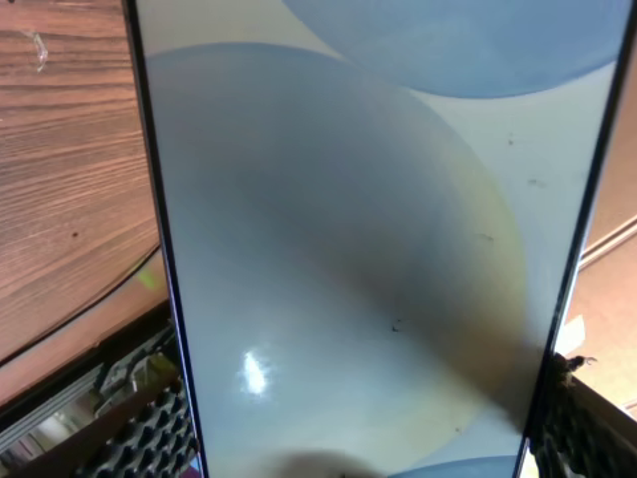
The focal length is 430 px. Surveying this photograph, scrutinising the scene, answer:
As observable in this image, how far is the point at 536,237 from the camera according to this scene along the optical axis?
73 mm

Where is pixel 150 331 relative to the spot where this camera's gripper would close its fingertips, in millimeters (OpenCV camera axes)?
(-186, 66, 383)

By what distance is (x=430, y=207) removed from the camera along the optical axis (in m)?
0.07

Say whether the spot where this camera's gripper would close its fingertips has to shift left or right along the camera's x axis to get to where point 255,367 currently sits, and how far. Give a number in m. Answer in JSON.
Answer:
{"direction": "left", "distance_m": 0.018}

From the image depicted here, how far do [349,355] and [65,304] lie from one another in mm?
309

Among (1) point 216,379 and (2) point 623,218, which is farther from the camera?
(2) point 623,218

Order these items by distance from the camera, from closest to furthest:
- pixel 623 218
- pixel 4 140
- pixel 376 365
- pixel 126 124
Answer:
pixel 376 365
pixel 4 140
pixel 126 124
pixel 623 218

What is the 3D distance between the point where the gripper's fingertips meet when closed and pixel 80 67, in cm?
16.2

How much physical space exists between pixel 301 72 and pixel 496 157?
3.4cm

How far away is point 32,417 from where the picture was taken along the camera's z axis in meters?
0.40

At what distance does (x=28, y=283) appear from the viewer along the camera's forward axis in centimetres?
26.6

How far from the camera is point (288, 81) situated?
0.07m

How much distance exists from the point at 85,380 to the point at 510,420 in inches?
17.51

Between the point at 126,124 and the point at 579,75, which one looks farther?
the point at 126,124

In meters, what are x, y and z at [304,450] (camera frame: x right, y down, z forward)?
(-0.003, 0.046, 0.094)

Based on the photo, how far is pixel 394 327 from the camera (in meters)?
0.08

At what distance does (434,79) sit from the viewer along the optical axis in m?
0.07

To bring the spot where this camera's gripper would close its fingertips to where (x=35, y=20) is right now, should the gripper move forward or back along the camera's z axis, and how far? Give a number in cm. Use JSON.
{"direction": "forward", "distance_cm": 5.3}

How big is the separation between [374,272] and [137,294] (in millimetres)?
388

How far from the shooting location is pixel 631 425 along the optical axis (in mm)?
68

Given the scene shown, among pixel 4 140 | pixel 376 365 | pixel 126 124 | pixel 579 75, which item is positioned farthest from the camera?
pixel 126 124

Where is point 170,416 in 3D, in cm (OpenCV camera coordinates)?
(-2.8, 3.4, 8.3)

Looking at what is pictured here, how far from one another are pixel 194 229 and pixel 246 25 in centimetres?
3.3

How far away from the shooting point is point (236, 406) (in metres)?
0.09

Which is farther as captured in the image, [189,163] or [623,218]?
[623,218]

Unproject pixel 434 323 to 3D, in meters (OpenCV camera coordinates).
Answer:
(0.022, 0.016, 0.081)

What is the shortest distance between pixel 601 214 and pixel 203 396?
33.46 inches
